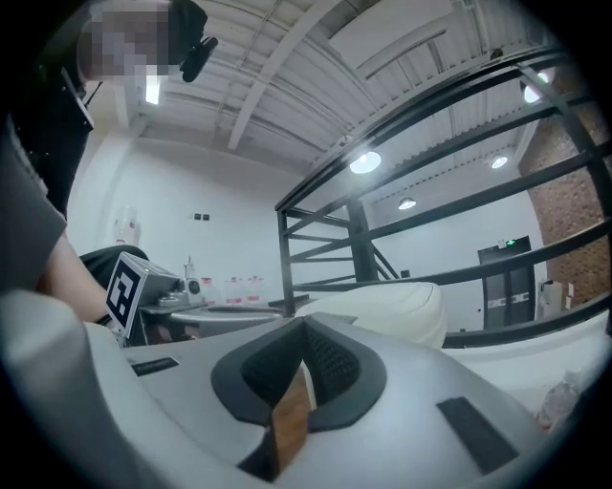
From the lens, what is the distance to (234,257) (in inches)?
82.62

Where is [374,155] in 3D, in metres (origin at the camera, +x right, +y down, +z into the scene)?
(1.116, -1.435, 2.023)

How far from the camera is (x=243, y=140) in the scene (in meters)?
2.580

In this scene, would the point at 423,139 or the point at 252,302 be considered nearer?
the point at 252,302

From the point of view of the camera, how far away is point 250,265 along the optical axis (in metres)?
2.204

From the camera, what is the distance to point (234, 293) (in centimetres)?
184.5

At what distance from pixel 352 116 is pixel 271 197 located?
234.8cm

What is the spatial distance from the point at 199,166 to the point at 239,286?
2196mm

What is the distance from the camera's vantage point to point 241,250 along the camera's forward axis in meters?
2.187

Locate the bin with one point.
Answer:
(382, 307)

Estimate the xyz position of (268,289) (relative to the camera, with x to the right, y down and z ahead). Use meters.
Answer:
(-0.610, 0.763, 2.239)

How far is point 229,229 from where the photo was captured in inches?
85.48

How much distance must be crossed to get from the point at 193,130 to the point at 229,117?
0.804 metres

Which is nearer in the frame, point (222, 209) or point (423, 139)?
point (222, 209)

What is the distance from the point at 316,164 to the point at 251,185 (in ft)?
6.017

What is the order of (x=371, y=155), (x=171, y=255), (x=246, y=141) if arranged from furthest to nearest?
(x=246, y=141)
(x=371, y=155)
(x=171, y=255)

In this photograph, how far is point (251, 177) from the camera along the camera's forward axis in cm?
261.5

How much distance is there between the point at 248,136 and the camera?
8.169ft
